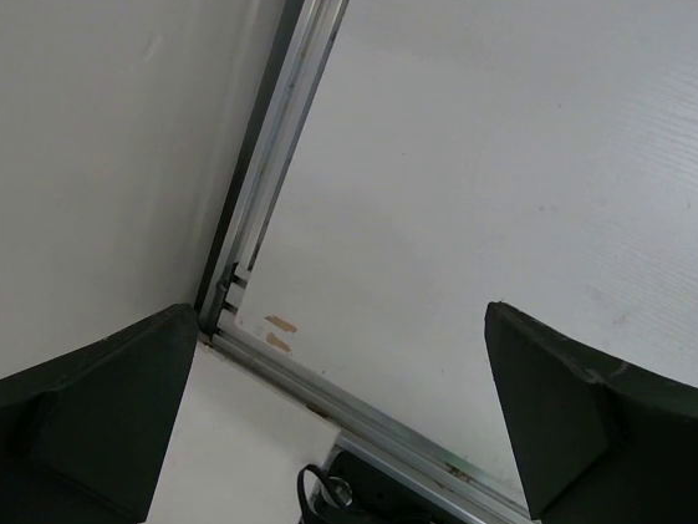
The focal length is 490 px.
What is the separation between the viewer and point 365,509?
43.5 centimetres

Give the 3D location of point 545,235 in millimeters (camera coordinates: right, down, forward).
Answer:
(142, -19, 349)

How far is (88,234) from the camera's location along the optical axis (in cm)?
35.8

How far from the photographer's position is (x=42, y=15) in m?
0.259

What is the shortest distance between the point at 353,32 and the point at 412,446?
34.0cm

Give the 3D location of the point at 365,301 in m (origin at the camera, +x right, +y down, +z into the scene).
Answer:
(0.014, 0.033, 0.407)

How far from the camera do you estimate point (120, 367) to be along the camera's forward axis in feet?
0.344

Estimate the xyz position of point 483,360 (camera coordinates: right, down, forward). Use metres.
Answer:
(0.105, 0.077, 0.379)

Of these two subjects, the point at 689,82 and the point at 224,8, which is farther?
the point at 224,8

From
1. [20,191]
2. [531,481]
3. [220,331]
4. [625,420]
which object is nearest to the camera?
[625,420]

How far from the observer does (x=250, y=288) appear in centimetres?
44.5

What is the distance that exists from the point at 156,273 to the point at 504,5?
1.197ft

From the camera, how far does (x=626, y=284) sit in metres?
0.333

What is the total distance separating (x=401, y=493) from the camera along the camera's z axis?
0.419 metres

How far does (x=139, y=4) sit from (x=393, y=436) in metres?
0.375

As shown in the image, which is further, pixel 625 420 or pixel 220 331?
pixel 220 331

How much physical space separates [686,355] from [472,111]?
225mm

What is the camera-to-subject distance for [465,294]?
1.233 ft

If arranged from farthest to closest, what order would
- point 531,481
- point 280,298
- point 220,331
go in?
1. point 220,331
2. point 280,298
3. point 531,481

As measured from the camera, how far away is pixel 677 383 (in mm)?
84

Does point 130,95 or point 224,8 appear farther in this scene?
point 224,8

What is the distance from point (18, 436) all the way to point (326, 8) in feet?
1.287

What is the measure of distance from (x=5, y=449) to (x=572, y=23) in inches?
14.67
